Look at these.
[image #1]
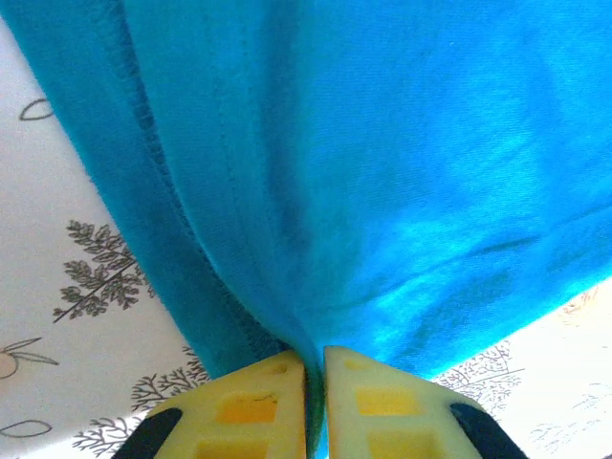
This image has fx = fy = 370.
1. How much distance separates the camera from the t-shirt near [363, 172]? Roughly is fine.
Approximately 9 cm.
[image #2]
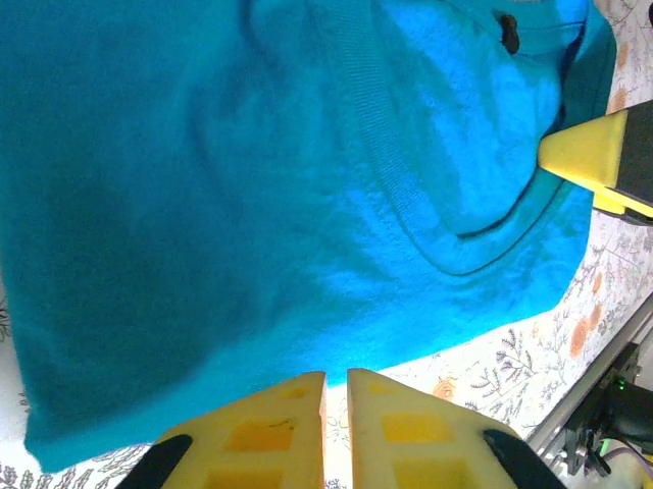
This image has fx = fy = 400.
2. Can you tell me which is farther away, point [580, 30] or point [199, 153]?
Point [580, 30] is deeper.
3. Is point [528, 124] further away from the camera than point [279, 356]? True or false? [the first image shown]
true
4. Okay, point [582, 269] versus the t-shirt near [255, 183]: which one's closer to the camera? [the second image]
The t-shirt near [255, 183].
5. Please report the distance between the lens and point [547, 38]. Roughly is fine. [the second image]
The depth is 19 cm.
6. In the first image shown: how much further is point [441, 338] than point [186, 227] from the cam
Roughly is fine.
I'd say 3 cm.
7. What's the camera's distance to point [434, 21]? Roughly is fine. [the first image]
That's 9 cm.
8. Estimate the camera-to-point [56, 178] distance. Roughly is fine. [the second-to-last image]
Looks like 7 cm.
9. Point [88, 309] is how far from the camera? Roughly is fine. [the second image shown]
The camera is 10 cm from point [88, 309].
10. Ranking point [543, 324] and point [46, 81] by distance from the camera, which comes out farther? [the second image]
Probably point [543, 324].
